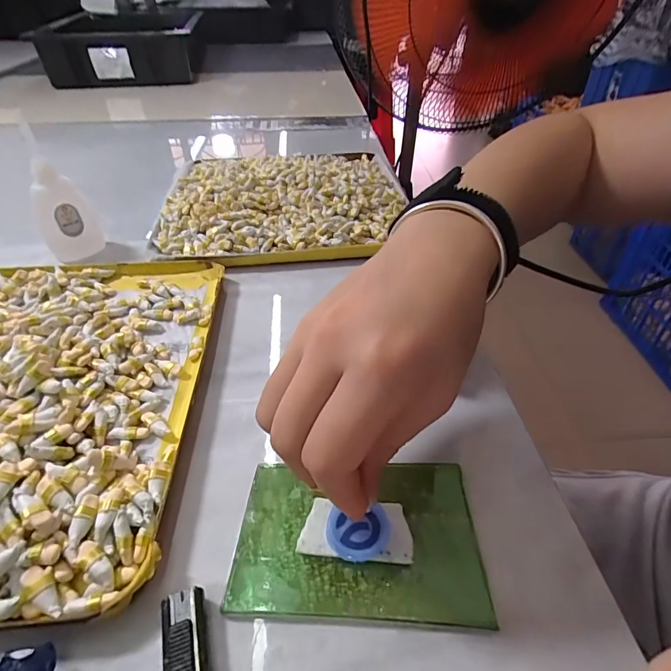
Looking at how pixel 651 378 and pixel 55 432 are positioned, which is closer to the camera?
pixel 55 432

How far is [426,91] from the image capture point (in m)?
0.671

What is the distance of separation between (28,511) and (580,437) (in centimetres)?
127.2

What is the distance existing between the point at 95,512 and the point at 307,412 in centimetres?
10.9

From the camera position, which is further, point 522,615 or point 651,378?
point 651,378

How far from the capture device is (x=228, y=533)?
7.27 inches

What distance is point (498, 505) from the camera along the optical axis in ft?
0.645

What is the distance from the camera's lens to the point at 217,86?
0.983m

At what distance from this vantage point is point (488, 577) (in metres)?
0.172

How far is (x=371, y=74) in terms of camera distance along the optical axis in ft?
2.123

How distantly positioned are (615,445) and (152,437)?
1252mm

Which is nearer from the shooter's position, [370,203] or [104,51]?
[370,203]

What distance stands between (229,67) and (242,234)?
3.453ft

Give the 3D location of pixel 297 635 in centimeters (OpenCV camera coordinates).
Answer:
(-1.4, 11.3, 15.7)

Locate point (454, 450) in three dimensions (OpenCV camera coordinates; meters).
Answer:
(0.064, 0.062, 0.224)

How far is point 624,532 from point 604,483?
2.52 inches

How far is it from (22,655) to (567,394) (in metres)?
1.257

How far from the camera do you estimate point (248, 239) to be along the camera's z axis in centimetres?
34.8

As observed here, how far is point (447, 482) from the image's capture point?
0.199m

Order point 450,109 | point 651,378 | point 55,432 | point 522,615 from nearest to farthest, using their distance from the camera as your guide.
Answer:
point 522,615 < point 55,432 < point 450,109 < point 651,378

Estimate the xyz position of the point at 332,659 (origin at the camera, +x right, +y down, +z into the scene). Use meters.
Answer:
(-0.001, 0.119, 0.152)

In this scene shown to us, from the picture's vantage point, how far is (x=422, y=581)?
168mm

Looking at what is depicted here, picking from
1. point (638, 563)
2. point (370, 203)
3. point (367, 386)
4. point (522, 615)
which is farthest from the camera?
point (370, 203)
